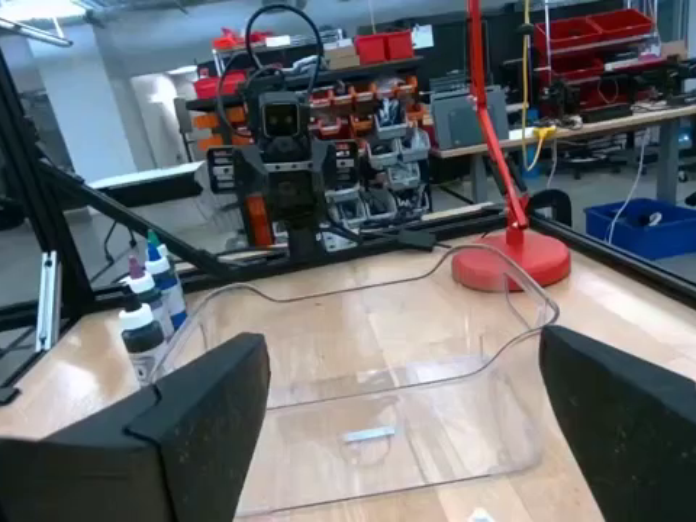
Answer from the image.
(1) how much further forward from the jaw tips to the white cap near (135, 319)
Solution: Looks like 28.9 cm.
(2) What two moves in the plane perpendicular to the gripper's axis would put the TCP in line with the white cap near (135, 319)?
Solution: Move 22.0 cm left and 14.5 cm down.
